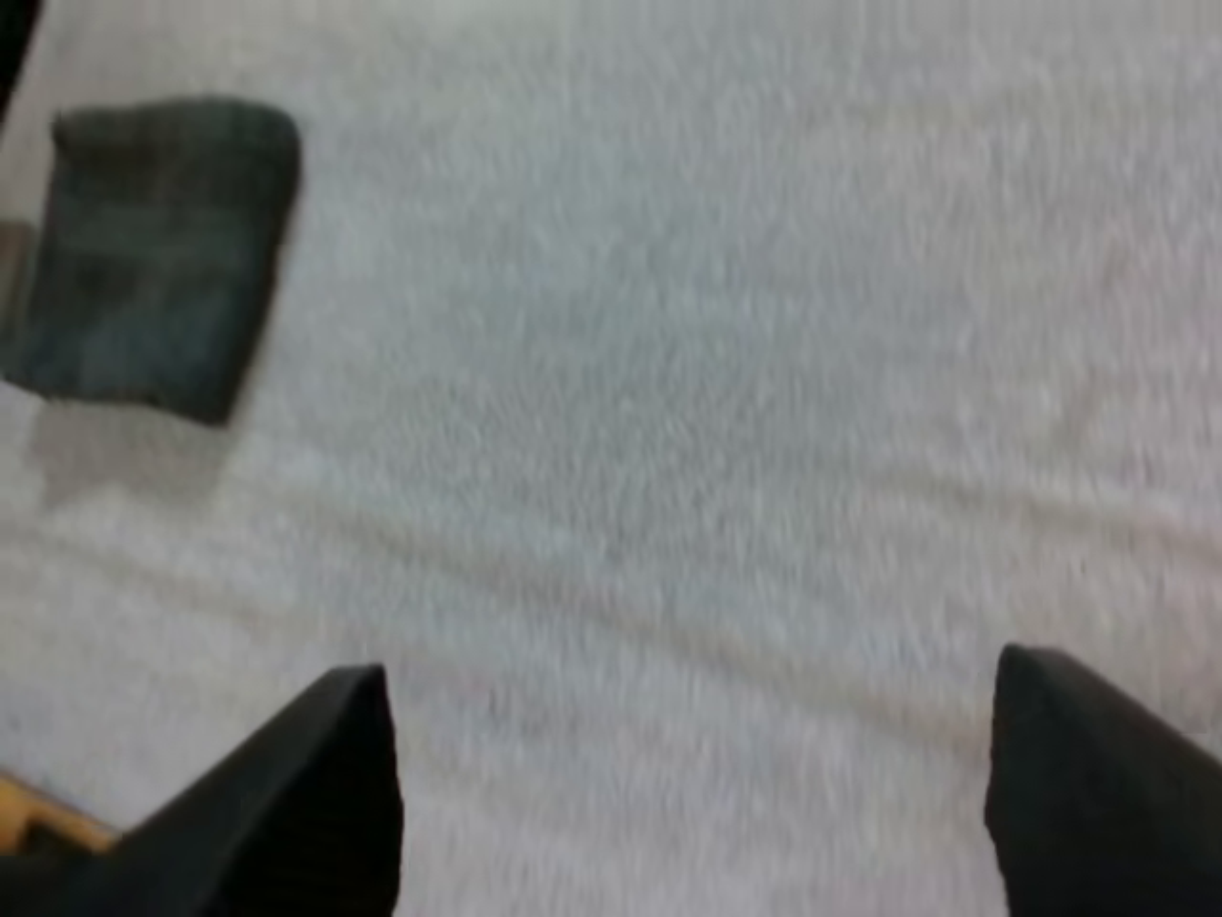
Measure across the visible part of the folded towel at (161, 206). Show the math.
Actual span ≈ 15.3 cm
Endpoints: (113, 402), (188, 100)
Span in pixels = sqrt((188 - 113)^2 + (402 - 100)^2) = 311 px
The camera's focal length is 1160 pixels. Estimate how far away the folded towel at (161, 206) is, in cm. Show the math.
Depth = focal length * actual span / span in pixels = 1160 * 15.3 / 311 = 57.1 cm
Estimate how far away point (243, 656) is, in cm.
49.3
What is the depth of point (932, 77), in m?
0.42
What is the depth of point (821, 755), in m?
0.38
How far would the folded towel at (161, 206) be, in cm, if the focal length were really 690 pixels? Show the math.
Depth = focal length * actual span / span in pixels = 690 * 15.3 / 311 = 33.9 cm
